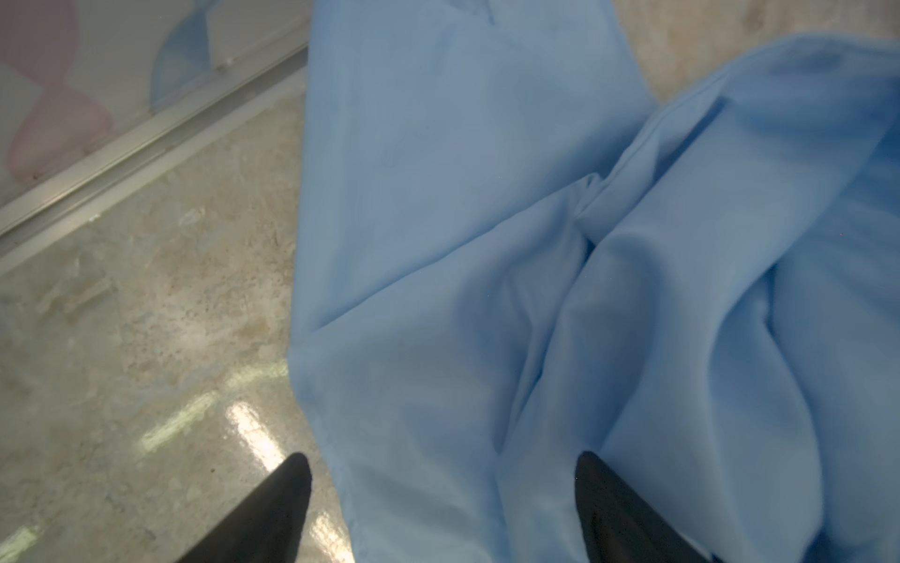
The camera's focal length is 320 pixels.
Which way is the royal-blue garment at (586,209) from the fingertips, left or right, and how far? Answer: Roughly 58 millimeters to the right for the royal-blue garment at (586,209).
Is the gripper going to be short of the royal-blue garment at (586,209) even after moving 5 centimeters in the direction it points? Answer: yes
